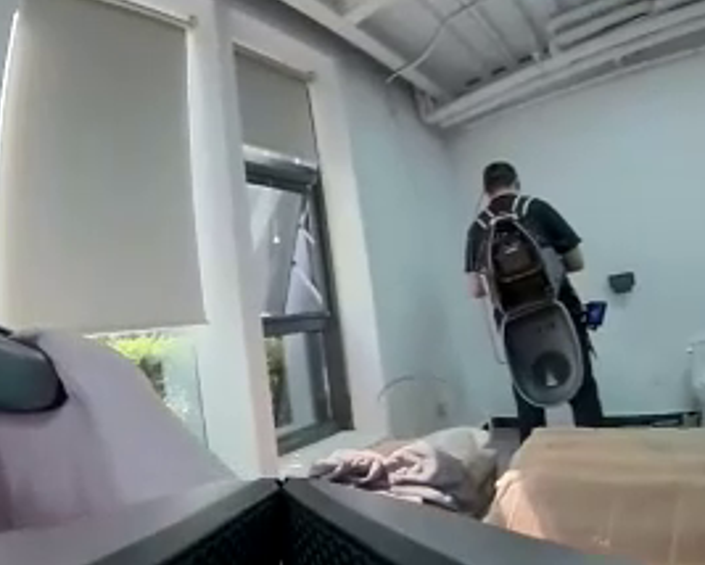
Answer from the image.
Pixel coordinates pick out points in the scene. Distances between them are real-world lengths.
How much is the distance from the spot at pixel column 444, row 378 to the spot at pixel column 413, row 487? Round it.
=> 1.6 m
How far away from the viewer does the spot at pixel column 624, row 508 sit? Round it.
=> 0.7 m
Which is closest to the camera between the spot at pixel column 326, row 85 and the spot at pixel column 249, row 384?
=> the spot at pixel column 249, row 384
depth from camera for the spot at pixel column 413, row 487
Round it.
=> 1.0 m
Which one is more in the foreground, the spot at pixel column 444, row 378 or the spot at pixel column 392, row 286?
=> the spot at pixel column 392, row 286
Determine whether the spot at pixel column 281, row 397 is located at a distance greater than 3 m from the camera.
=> nope
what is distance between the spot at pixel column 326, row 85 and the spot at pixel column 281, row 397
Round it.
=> 1.8 m
